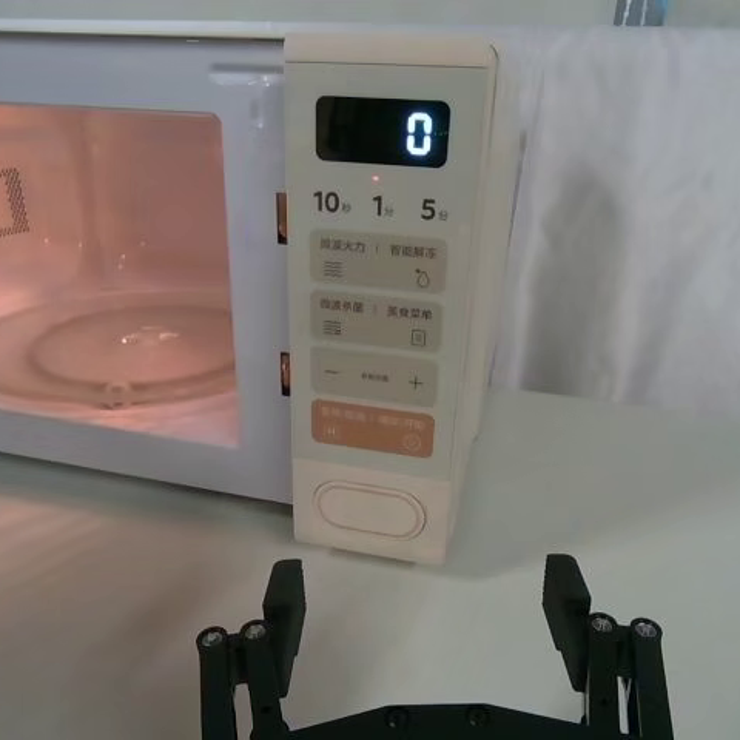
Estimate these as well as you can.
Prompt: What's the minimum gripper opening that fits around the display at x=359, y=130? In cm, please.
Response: I'd estimate 2.3cm.

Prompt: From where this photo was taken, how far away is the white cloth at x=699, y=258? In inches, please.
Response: Roughly 21.9in from the viewpoint.

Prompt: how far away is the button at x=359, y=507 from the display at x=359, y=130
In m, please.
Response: It's about 0.176m.

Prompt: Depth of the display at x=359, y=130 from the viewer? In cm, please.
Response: Depth: 23.4cm.

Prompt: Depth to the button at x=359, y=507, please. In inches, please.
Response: About 12.0in.

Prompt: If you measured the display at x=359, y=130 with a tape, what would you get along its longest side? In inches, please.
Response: About 2.0in, I think.

